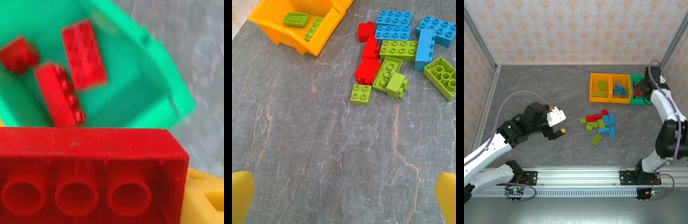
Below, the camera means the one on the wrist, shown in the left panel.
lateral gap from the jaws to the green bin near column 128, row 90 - Right: 5 centimeters
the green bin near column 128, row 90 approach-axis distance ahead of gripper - 14 centimeters
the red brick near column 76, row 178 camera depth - 6 centimeters
